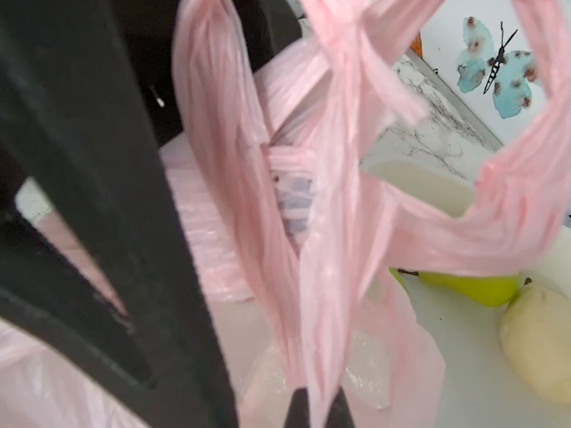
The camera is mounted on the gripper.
Query: Going by the picture, should the cream pear be shifted left or right to make it less off-centre?
Result: left
Query: If a marble started at the cream pear and rolled straight toward the right edge of the photo, would it cross the photo's centre line?
Result: no
